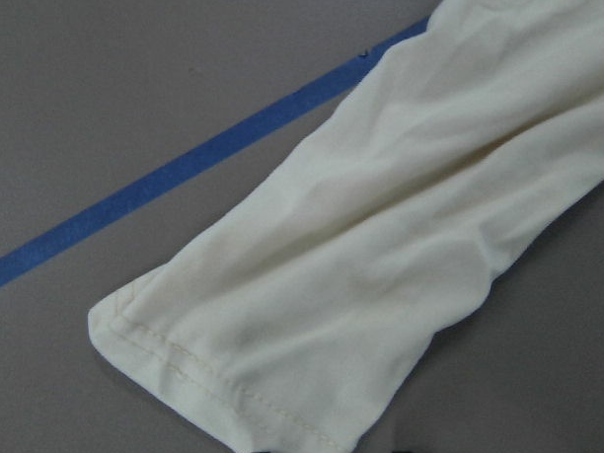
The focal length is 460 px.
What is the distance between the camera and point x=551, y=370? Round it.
16 cm
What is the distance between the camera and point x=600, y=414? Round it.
15 cm
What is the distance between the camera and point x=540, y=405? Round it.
15 cm
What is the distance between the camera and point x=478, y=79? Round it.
17 cm
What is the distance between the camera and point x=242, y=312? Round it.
16 cm
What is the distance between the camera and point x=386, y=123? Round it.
17 cm
